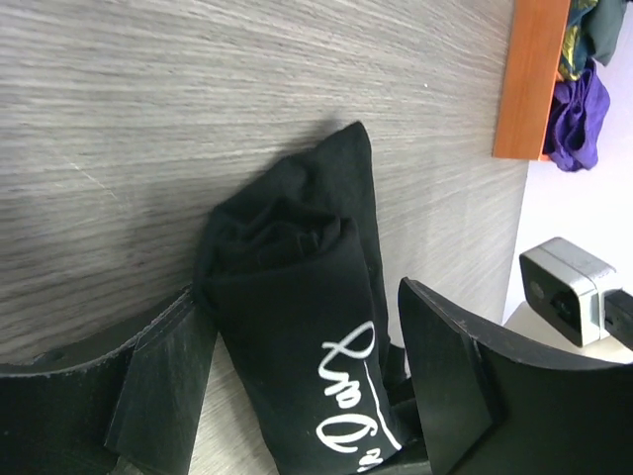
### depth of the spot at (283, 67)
16.2 centimetres

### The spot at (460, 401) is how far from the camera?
8.9 centimetres

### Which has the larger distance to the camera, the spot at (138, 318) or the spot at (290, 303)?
the spot at (290, 303)

